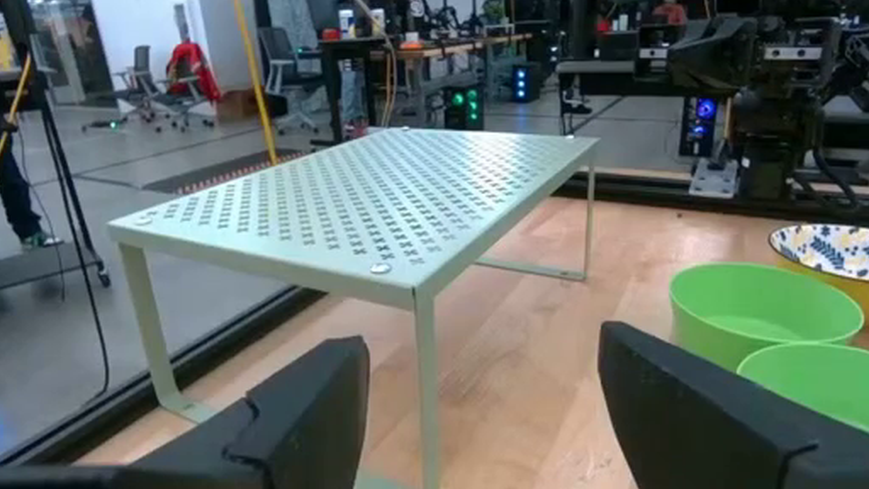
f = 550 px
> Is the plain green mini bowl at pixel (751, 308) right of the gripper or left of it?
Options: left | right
right
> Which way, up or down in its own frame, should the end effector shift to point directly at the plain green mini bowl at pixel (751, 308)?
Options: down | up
down
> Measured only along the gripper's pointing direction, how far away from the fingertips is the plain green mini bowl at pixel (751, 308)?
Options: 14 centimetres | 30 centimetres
30 centimetres
